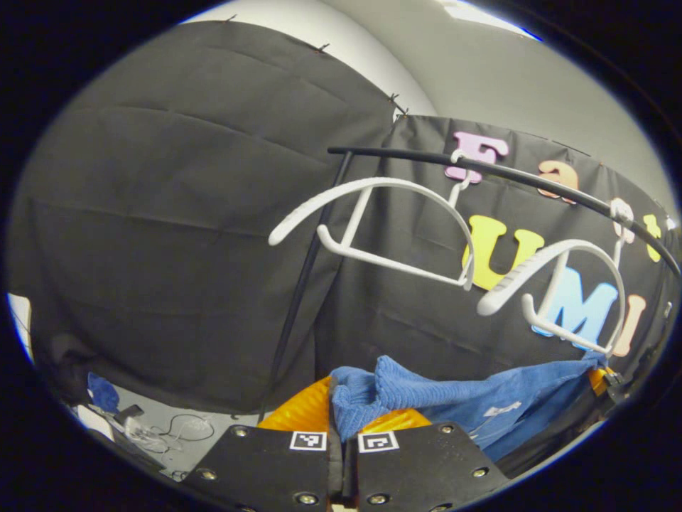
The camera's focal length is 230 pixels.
**Question:** Depth reading at the surface at (229, 397)? Tell me briefly.
**Answer:** Close to 79.7 centimetres.

**Question:** Depth reading at the surface at (366, 233)? Tell me briefly.
**Answer:** Close to 105.5 centimetres.

**Question:** Depth reading at the surface at (258, 371)? Tell me briefly.
**Answer:** Close to 88.1 centimetres.

**Question:** Depth reading at the surface at (418, 180)? Tell me briefly.
**Answer:** Close to 101.3 centimetres.

**Question:** Depth reading at the surface at (229, 287)? Tell me briefly.
**Answer:** Close to 74.0 centimetres.

**Question:** Depth reading at the surface at (286, 288)? Tell me briefly.
**Answer:** Close to 91.6 centimetres.

**Question:** Could you estimate how far the surface at (465, 316) is from the camera? Tell me briefly.
**Answer:** Roughly 75.8 centimetres from the viewpoint.

**Question:** what is distance between the surface at (366, 233) and the surface at (286, 288)
Tell me briefly.
**Answer:** Estimated: 46.2 centimetres.

